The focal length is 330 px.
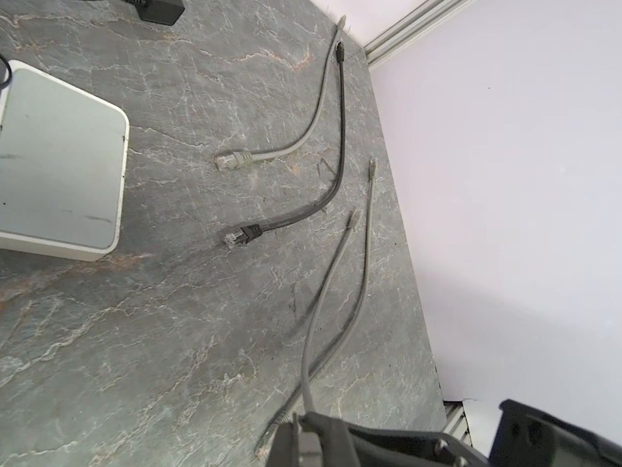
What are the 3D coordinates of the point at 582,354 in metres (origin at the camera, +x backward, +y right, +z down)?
(-0.559, 0.448, 0.188)

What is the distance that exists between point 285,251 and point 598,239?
0.52 m

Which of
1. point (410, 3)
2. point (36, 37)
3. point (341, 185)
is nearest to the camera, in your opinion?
point (36, 37)

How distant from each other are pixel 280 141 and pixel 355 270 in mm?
195

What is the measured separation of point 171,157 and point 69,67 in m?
0.09

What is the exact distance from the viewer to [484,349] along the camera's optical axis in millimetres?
640

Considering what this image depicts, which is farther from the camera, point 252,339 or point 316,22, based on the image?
point 316,22

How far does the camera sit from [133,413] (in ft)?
0.72

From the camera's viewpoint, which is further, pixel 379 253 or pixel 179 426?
pixel 379 253

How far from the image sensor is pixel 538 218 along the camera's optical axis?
597 mm

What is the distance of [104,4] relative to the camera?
0.28m

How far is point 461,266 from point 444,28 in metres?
0.44

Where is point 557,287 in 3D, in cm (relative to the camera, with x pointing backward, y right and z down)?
(-57.8, 41.8, 8.7)

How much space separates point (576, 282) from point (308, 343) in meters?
0.49

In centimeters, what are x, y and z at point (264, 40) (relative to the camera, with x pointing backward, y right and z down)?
(-44.7, -6.1, -23.2)

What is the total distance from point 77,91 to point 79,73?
3.8 cm

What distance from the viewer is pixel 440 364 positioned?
0.68 m

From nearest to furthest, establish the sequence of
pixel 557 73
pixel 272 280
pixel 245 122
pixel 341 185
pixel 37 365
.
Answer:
pixel 37 365, pixel 272 280, pixel 245 122, pixel 341 185, pixel 557 73

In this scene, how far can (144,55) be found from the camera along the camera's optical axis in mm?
301

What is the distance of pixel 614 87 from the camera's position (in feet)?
1.79

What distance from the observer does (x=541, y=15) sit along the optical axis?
0.60 meters

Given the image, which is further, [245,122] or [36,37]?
[245,122]

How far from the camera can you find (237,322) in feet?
0.99
